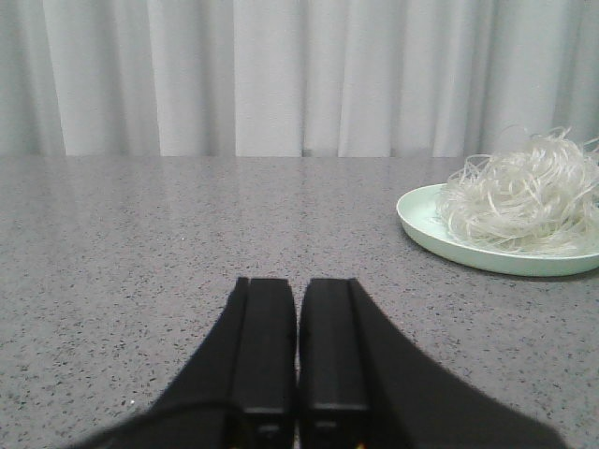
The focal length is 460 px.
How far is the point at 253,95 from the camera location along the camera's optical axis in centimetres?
69.6

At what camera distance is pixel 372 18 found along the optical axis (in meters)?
0.647

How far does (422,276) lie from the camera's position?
1.134 feet

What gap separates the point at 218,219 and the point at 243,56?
31.3 centimetres

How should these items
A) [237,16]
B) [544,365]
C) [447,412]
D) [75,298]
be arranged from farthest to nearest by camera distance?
[237,16] > [75,298] > [544,365] > [447,412]

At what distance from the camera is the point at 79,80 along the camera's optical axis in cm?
70.3

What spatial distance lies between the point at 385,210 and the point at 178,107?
391mm

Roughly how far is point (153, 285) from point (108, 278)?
4.0 cm

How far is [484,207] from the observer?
38.0 cm

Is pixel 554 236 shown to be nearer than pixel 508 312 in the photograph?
No

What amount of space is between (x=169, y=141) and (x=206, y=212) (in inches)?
11.20

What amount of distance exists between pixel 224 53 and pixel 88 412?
579mm

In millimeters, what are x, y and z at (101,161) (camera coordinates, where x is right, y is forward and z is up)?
(-304, 706, 65)

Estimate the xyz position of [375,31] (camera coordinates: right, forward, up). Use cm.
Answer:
(10.7, 65.4, 24.5)

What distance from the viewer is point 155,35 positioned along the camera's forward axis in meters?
0.669

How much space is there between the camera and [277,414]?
0.238 feet

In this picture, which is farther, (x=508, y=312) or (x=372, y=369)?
(x=508, y=312)

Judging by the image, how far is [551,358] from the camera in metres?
0.255

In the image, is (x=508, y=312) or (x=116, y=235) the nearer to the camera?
(x=508, y=312)

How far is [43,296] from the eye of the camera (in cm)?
32.6

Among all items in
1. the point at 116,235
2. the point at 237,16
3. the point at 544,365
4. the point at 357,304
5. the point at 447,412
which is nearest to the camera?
the point at 447,412

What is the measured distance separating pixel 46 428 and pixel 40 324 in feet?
0.321

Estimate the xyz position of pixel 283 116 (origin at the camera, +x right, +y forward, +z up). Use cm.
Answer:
(-2.7, 70.6, 13.4)
